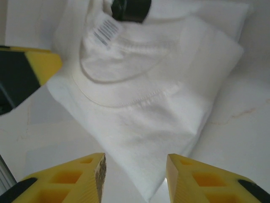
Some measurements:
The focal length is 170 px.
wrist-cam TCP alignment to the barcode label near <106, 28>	3.0 cm left and 6.3 cm up
